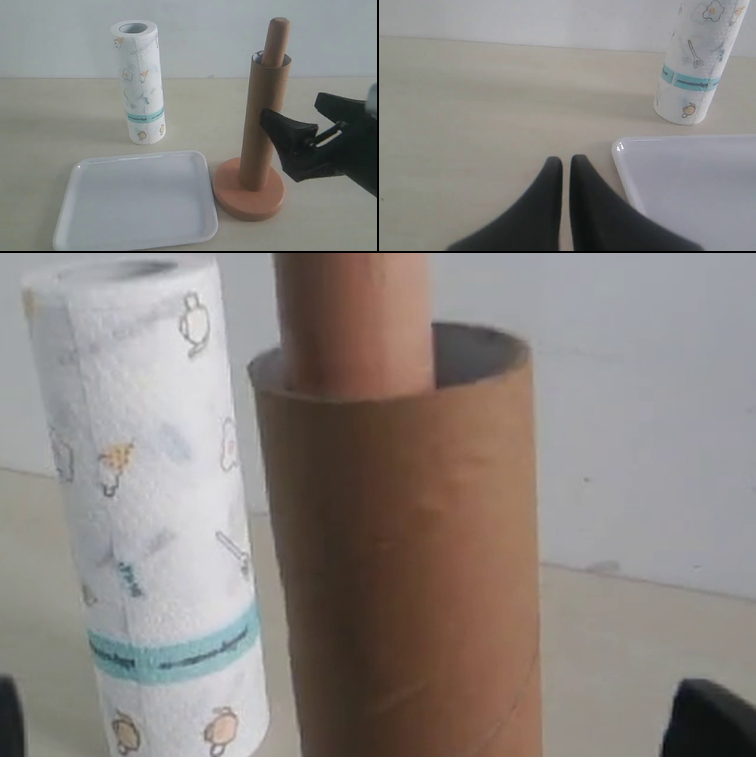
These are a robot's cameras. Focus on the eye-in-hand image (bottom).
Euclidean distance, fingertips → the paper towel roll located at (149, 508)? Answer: Looks like 11.3 inches.
